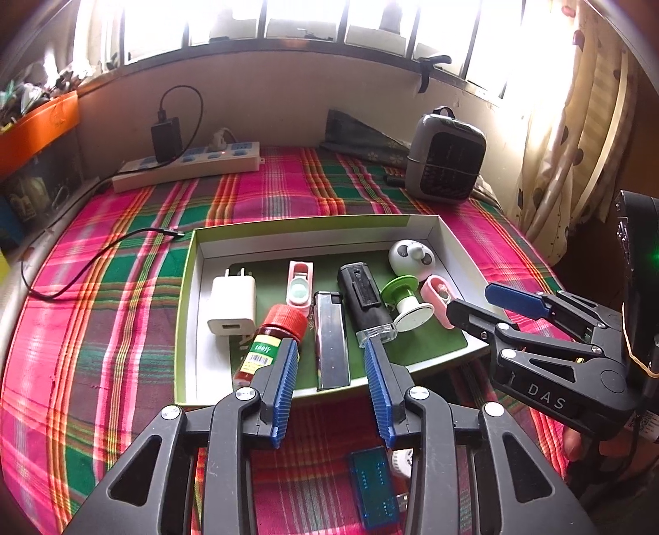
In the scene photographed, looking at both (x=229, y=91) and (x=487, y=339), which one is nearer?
(x=487, y=339)

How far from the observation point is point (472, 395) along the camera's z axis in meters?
0.160

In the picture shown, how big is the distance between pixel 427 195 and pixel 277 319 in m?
0.295

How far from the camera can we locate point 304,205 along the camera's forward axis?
285 millimetres

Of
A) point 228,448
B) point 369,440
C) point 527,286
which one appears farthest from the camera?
point 527,286

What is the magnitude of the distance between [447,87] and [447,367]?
0.537 metres

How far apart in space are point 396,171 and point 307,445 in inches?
16.94

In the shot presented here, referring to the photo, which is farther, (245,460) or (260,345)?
(260,345)

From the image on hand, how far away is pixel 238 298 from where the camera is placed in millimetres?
169

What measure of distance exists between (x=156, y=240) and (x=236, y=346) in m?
0.165

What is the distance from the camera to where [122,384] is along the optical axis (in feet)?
0.418

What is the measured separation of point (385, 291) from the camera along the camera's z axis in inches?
7.39

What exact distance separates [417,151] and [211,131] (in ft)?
1.176

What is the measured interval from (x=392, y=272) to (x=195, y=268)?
174 millimetres

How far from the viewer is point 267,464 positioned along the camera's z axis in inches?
4.65

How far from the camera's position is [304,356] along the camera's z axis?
16.9cm

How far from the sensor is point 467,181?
32.0cm

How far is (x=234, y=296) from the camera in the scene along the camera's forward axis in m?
0.169

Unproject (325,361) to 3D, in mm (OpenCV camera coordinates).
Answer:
(-2, 53, 159)

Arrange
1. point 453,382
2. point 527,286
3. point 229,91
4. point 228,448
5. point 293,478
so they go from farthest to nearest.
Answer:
point 229,91, point 527,286, point 453,382, point 293,478, point 228,448

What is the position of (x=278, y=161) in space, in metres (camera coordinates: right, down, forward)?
(-0.083, -0.196, 0.383)

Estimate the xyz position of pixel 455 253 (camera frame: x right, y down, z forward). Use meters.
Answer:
(0.126, -0.026, 0.230)

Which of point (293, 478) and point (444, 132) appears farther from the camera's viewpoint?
point (444, 132)
